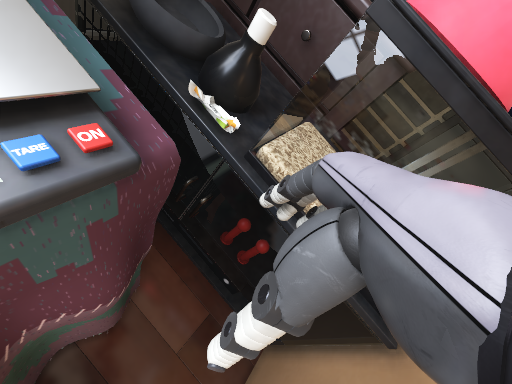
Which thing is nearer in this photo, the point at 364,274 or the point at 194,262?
the point at 364,274

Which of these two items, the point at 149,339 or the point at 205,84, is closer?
the point at 205,84

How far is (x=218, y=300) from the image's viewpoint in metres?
0.78

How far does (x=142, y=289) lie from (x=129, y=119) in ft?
1.94

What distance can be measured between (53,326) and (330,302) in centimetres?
50.1

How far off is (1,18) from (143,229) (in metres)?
0.28

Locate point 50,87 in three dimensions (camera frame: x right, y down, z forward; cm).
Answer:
(-16.3, -8.3, 17.8)

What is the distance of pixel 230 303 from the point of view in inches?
29.33

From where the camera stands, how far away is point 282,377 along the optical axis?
599 mm

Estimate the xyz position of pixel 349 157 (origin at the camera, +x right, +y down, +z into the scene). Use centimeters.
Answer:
(4.2, -1.6, 10.2)

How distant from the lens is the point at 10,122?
167 mm

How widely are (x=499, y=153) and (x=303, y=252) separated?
1.018 ft

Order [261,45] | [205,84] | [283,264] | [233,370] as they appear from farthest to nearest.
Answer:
[233,370]
[205,84]
[261,45]
[283,264]

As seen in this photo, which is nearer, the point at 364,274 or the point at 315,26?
the point at 364,274

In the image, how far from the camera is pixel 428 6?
0.839ft

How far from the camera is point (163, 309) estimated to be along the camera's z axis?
67.6 cm

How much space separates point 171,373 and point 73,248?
1.900 feet

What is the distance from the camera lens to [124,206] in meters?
0.26

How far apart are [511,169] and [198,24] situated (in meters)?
0.68

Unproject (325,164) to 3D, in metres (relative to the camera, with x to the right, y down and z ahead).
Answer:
(0.035, -0.014, 0.112)

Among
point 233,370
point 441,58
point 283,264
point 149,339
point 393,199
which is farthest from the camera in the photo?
point 233,370

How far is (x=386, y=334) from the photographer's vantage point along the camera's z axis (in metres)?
0.42

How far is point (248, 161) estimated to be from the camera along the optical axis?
1.471 ft
